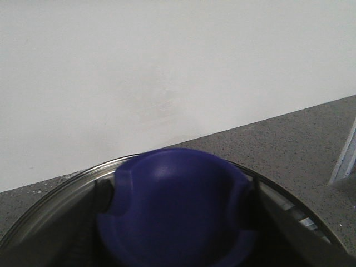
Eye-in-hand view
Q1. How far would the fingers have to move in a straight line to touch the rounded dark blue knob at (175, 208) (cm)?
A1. 0.4 centimetres

